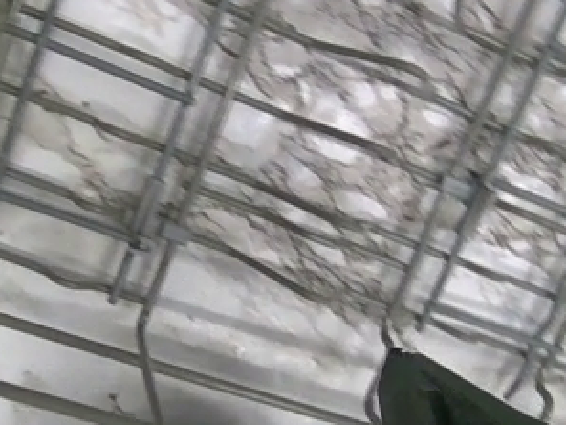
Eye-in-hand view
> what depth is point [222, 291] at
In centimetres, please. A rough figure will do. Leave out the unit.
31
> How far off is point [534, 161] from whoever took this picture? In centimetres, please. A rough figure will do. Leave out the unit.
34
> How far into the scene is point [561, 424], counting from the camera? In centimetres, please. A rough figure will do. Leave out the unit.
38
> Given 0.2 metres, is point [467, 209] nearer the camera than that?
No
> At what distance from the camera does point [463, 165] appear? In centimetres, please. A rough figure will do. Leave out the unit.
33
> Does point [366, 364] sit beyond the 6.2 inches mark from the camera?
Yes
